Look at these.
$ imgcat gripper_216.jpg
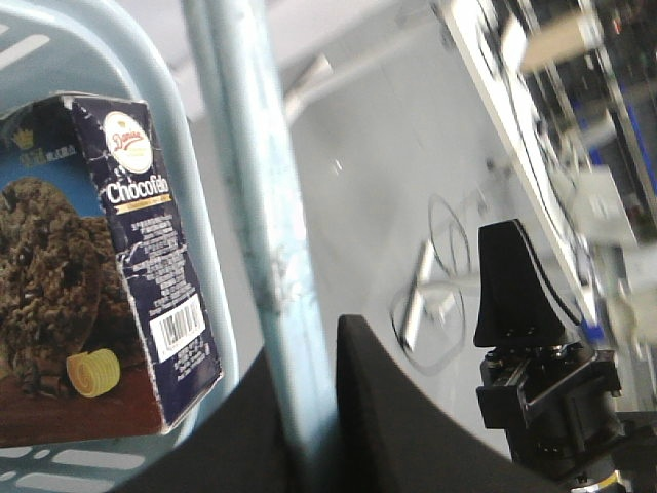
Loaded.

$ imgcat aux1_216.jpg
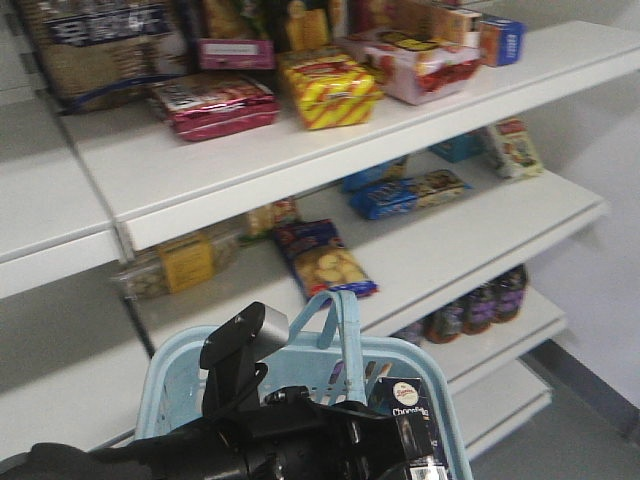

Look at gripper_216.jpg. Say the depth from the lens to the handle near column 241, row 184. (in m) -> 0.074
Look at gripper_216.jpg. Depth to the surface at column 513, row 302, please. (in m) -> 0.305
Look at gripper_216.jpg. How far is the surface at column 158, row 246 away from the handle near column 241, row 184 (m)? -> 0.118
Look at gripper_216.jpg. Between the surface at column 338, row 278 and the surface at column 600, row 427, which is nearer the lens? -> surface at column 600, row 427
